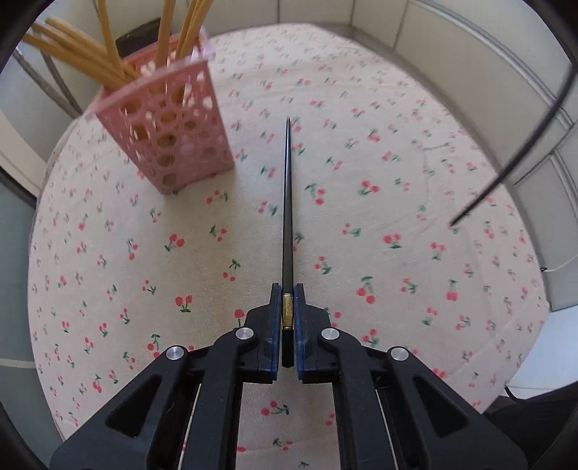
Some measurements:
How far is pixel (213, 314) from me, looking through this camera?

~130 millimetres

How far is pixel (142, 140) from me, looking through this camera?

~105 millimetres

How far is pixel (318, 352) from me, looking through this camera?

~68 millimetres

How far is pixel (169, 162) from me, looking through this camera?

~134 millimetres

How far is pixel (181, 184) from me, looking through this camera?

~161 millimetres

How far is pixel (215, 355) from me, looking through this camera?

~61 millimetres

